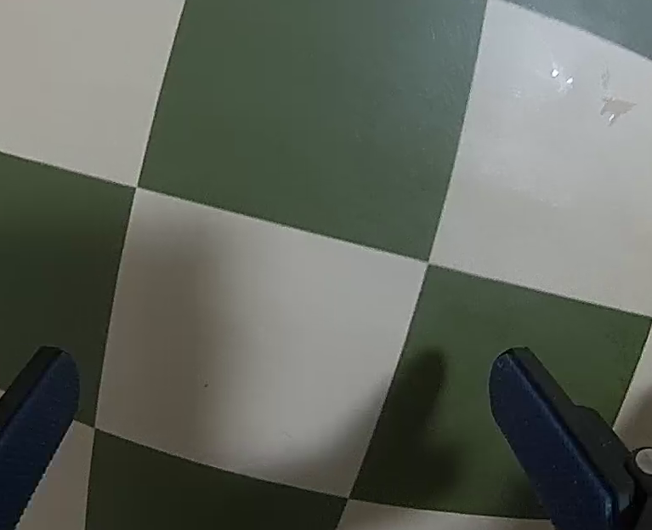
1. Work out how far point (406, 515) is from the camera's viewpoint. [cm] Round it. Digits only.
15
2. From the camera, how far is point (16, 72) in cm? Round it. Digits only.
13
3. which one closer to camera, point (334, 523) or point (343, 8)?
point (343, 8)
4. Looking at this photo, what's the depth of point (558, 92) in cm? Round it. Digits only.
13
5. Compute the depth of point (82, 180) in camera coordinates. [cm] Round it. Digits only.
13
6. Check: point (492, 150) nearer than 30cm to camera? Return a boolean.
True
